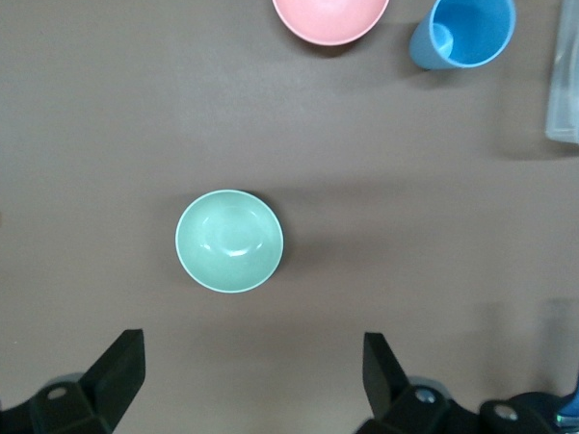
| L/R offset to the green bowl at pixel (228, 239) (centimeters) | left: 5.9 |
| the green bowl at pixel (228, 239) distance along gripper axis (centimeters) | 35.0 |
